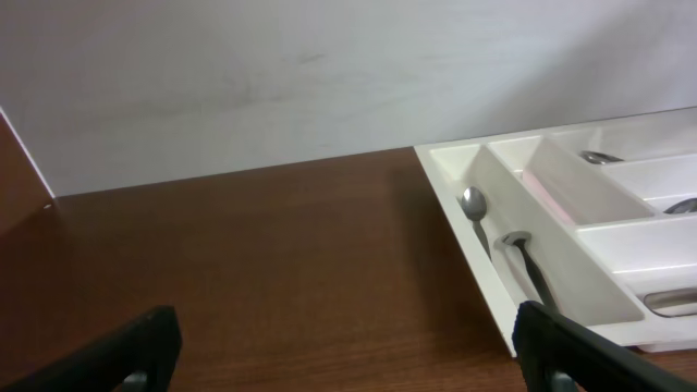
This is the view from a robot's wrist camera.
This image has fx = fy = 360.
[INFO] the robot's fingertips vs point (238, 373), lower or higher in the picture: higher
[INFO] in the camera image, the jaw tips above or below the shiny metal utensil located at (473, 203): below
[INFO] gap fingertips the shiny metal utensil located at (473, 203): 36.6 centimetres
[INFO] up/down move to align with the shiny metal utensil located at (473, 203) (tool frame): down: 12.3 centimetres
